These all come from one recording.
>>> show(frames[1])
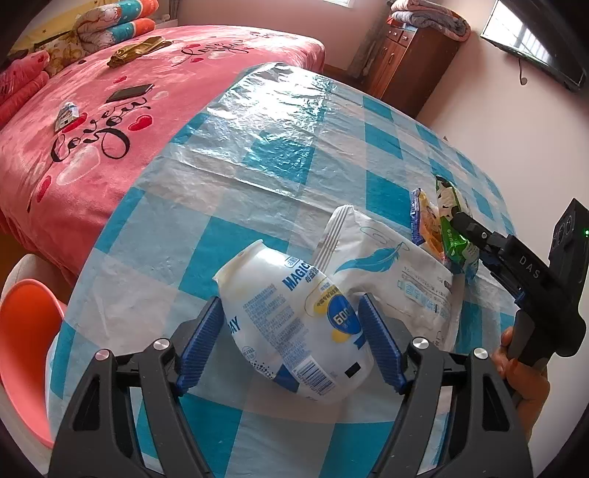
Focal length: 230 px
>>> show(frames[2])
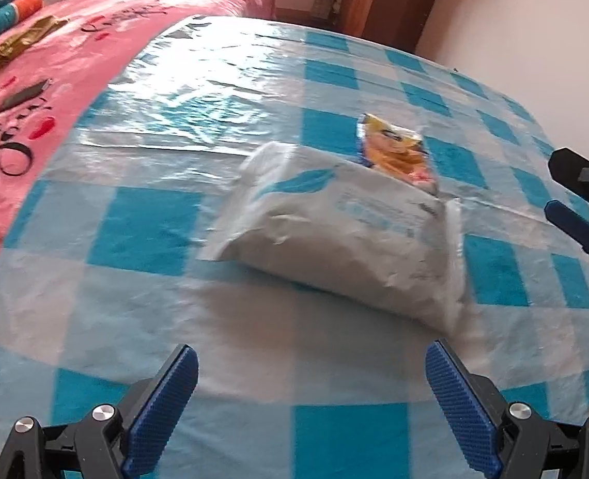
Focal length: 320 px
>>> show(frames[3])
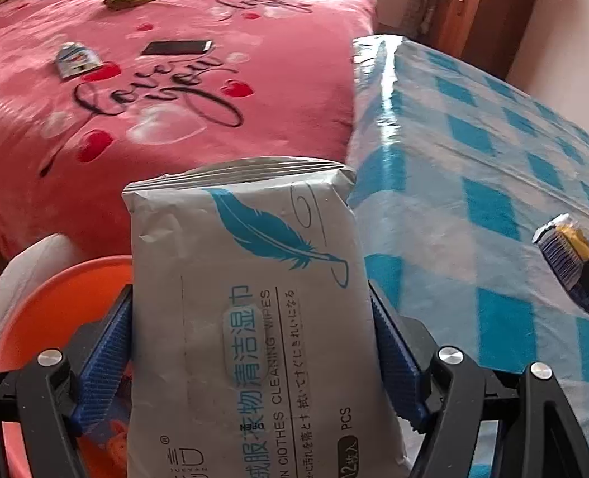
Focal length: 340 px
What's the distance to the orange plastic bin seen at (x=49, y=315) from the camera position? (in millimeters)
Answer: 220
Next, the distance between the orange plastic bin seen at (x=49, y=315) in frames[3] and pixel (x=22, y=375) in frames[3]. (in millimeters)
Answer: 212
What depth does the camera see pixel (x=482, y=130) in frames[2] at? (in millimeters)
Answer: 310
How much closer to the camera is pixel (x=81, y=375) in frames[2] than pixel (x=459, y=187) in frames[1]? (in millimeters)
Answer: 163
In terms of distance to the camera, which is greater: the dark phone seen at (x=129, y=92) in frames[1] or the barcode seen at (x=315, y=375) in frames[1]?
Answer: dark phone
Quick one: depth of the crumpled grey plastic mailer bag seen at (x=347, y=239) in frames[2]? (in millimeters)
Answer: 150
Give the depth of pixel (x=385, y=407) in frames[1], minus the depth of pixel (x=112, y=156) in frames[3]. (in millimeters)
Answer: -233
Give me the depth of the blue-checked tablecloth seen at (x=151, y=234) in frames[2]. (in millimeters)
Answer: 160
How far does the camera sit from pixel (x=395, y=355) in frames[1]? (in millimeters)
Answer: 67
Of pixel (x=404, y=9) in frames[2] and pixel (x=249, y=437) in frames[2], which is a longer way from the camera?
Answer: pixel (x=404, y=9) in frames[2]
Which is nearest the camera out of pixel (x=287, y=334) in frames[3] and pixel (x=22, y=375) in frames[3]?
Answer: pixel (x=22, y=375) in frames[3]
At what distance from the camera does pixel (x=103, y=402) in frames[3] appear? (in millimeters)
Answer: 73
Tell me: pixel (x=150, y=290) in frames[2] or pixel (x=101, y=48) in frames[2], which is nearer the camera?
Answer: pixel (x=150, y=290) in frames[2]
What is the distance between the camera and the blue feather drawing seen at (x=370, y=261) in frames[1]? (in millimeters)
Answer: 133
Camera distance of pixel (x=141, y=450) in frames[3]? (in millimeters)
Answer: 81
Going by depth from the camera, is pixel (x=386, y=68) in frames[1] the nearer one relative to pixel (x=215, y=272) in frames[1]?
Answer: no
